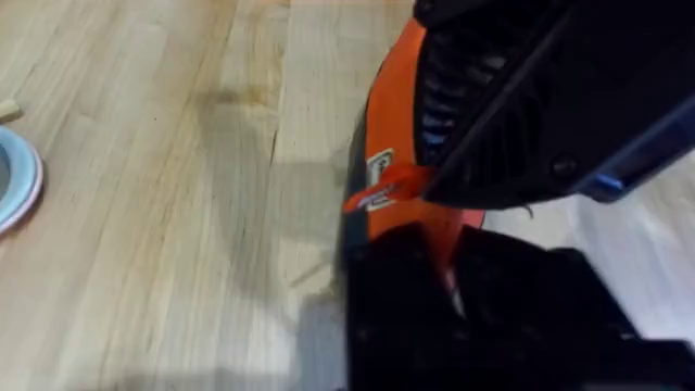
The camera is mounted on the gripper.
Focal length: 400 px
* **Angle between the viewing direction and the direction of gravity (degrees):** 31 degrees
